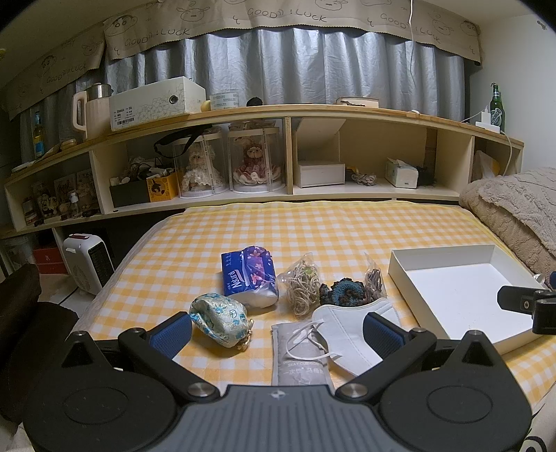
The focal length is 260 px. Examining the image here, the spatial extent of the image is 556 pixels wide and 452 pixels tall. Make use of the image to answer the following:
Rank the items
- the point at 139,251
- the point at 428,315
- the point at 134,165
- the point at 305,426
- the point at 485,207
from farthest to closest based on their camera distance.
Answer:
the point at 134,165 > the point at 485,207 > the point at 139,251 > the point at 428,315 > the point at 305,426

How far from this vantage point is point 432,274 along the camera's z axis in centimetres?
47.7

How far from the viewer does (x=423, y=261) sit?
492mm

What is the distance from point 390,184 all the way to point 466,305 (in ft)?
2.149

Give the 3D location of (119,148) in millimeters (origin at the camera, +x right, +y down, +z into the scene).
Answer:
(-643, -425, 853)

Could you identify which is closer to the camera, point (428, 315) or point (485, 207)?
point (428, 315)

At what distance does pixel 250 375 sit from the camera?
0.312 meters

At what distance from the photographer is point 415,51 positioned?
30.77 inches

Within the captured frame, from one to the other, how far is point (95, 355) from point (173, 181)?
0.902 m

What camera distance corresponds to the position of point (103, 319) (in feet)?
1.217

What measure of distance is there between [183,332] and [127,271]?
1.504ft

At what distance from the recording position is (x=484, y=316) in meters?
0.353

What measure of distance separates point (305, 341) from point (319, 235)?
13.73 inches

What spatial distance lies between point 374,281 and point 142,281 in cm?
44.8

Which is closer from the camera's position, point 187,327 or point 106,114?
point 187,327

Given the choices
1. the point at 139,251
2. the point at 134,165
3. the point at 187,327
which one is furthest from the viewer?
the point at 134,165

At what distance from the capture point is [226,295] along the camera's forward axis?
0.403 m

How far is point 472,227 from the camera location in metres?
0.650

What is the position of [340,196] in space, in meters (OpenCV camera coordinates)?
(0.210, -0.187, 0.828)

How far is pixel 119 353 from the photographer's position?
0.081 m

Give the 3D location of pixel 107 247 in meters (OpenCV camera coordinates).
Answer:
(-0.674, -0.022, 0.876)

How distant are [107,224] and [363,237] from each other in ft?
2.978
